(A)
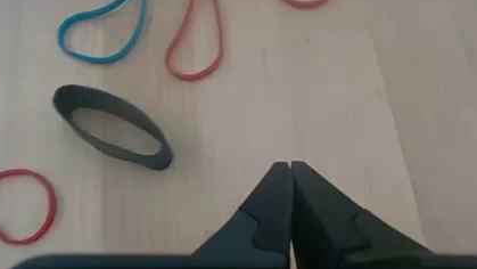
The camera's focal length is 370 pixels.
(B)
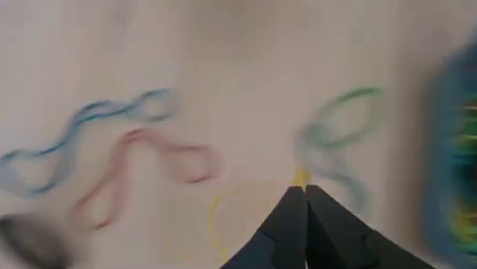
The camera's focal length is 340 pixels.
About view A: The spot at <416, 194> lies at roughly 164 millimetres from the camera.
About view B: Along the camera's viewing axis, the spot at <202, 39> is 299 millimetres out.
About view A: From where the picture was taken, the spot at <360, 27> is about 195 millimetres away.
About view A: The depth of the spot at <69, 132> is 182 millimetres.
